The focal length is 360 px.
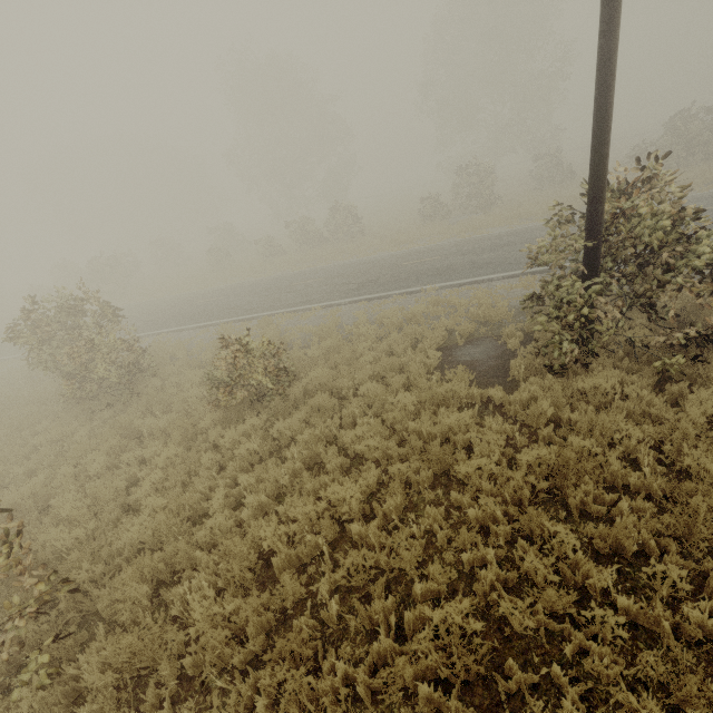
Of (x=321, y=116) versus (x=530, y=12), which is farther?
(x=321, y=116)

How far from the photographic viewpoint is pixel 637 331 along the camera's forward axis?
24.0 feet

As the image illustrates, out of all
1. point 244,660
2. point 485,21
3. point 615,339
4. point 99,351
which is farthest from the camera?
point 485,21

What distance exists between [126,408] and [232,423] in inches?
179

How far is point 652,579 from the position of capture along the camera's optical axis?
12.8ft

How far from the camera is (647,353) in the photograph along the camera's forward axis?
22.4ft

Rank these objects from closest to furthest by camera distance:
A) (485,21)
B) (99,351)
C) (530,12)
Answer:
(99,351) < (530,12) < (485,21)

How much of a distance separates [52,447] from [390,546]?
9416 mm

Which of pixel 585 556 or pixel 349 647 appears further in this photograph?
pixel 585 556

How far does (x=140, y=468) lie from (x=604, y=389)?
974 centimetres

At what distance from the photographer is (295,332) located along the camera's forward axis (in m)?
13.0

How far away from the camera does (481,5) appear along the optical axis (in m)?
29.5

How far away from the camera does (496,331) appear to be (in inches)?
392

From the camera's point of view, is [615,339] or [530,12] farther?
[530,12]

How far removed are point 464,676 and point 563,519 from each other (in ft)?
7.91

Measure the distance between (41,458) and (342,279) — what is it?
12.6 meters

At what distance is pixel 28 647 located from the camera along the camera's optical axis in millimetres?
4848

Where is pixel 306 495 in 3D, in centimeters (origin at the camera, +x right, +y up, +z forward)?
(-86, -239, 615)

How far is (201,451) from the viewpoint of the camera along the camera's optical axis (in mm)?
7582

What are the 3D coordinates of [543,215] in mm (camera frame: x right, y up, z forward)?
(10681, 8067, 20406)

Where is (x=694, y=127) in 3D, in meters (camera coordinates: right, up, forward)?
(20.18, 13.67, 21.28)
